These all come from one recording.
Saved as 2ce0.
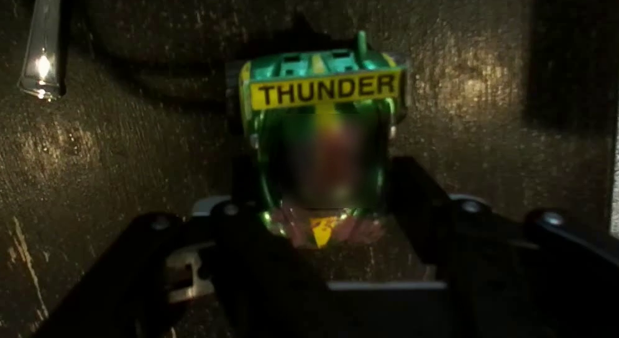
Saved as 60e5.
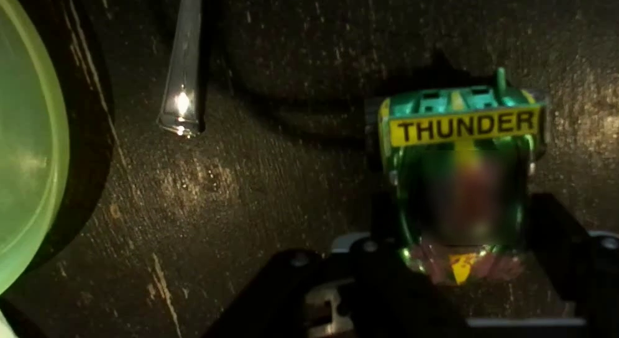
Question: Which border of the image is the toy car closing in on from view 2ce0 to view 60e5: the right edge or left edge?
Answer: Right edge

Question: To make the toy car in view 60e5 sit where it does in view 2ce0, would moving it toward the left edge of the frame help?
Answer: Yes

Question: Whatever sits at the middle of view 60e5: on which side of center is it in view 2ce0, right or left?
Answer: Left

